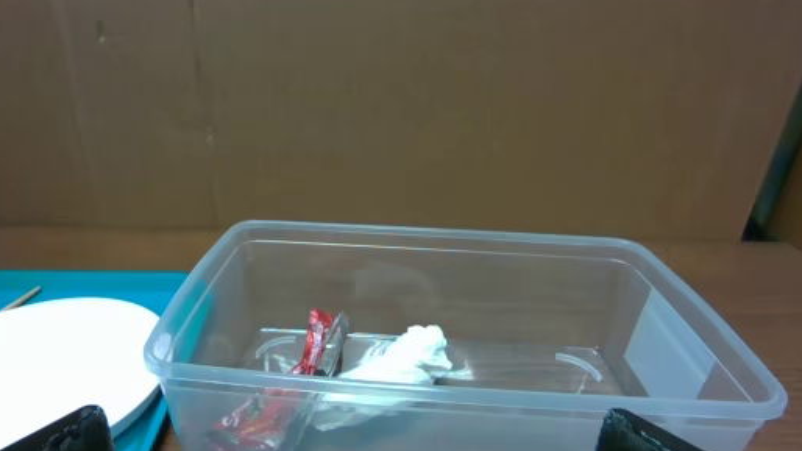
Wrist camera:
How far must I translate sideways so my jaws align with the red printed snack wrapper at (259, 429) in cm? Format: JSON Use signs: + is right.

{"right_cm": -5.0}

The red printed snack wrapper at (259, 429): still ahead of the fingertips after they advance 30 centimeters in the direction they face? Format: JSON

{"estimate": false}

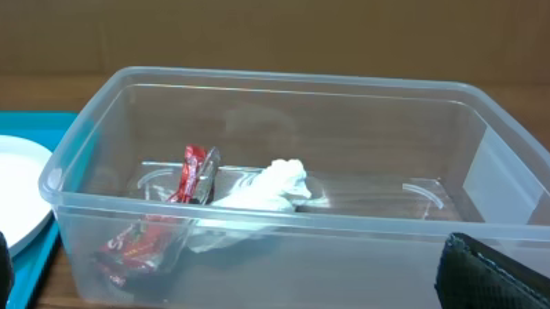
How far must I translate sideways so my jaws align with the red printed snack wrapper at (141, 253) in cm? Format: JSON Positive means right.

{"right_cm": -5.0}

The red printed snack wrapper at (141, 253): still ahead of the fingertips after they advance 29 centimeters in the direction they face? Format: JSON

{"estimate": false}

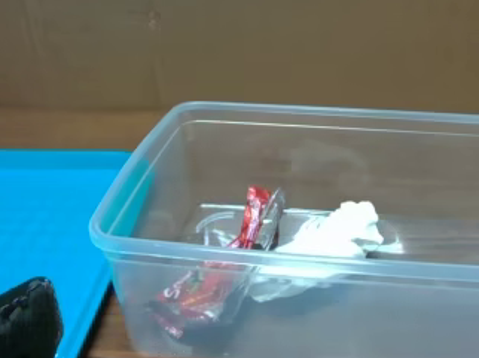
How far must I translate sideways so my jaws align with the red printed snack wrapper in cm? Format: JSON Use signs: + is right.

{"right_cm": -5.2}

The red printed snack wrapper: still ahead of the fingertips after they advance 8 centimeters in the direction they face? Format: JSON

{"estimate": true}

